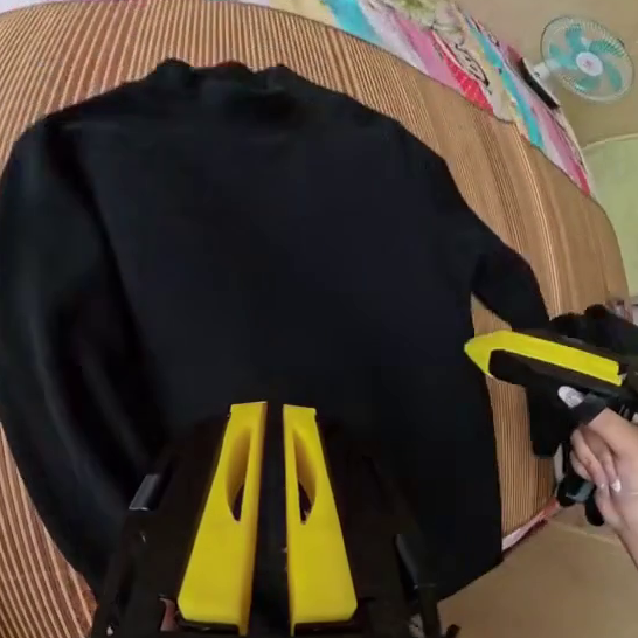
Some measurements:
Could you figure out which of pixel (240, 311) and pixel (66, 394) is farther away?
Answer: Pixel (240, 311)
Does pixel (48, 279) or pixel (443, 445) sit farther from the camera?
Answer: Pixel (443, 445)
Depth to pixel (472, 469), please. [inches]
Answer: About 13.0 inches
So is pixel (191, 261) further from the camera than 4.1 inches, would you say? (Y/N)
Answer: Y
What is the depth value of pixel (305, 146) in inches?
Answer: About 12.3 inches
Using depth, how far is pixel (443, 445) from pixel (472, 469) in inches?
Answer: About 2.5 inches
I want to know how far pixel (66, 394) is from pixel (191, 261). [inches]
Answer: About 5.0 inches
